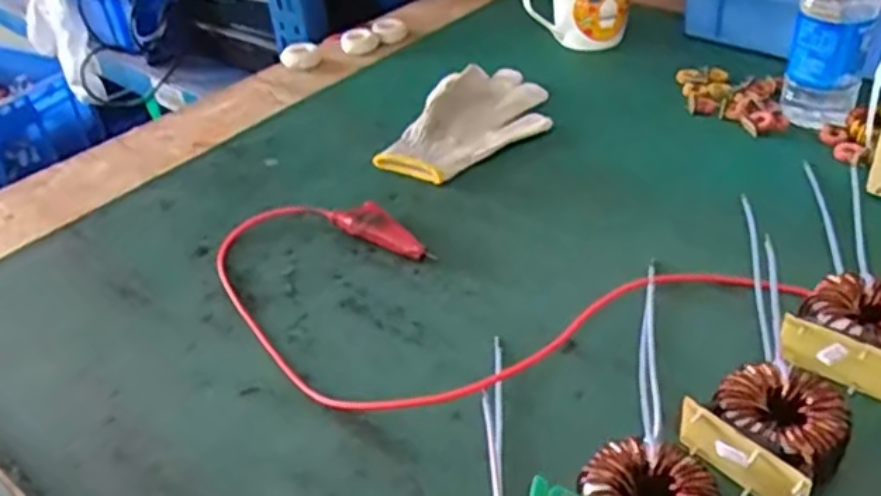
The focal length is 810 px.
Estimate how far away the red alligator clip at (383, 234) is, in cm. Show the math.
Endpoints: (328, 213), (426, 254)
Actual span ≈ 8.4 cm
Span in the image = sqrt((426 - 328)^2 + (254 - 213)^2) = 106 px
Distance = focal length * actual span / span in the image = 810 * 8.4 / 106 = 64.2 cm
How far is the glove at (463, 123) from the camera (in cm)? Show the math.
Endpoints: (373, 165), (536, 84)
Actual span ≈ 17.6 cm
Span in the image = sqrt((536 - 373)^2 + (165 - 84)^2) = 182 px
Distance = focal length * actual span / span in the image = 810 * 17.6 / 182 = 78.3 cm
